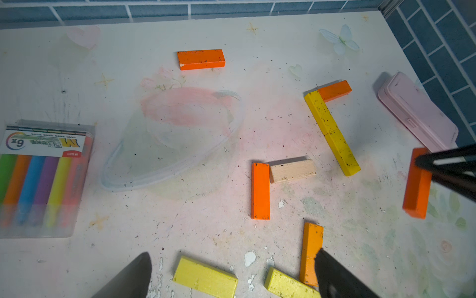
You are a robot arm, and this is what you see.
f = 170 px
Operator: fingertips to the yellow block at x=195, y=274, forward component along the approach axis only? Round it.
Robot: 3 inches
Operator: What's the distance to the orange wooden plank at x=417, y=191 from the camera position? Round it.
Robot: 8 inches
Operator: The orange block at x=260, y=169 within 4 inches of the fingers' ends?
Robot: no
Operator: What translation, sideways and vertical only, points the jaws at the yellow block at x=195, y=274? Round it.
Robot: left 2 inches, down 6 inches
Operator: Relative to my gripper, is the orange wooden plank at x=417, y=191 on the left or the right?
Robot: right
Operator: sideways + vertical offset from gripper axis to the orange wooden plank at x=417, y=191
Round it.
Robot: right 9 inches, down 2 inches
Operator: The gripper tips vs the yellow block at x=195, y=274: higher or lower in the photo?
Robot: higher
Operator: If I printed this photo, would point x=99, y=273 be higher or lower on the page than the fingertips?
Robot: lower
